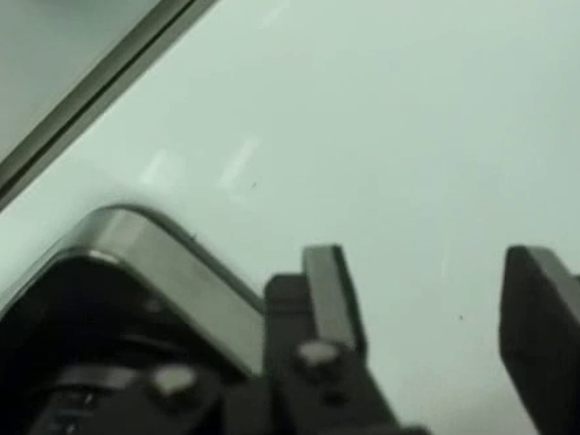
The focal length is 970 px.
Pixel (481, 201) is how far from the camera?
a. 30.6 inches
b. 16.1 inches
b.
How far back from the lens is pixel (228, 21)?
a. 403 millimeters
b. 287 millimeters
a.
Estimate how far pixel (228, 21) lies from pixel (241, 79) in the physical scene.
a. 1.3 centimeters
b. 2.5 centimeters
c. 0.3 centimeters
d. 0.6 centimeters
b.
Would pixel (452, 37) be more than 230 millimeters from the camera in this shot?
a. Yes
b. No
a.
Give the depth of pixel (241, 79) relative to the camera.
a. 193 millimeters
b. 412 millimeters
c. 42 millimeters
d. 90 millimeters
b.
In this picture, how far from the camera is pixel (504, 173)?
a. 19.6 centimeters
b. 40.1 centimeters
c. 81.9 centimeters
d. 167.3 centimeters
b.
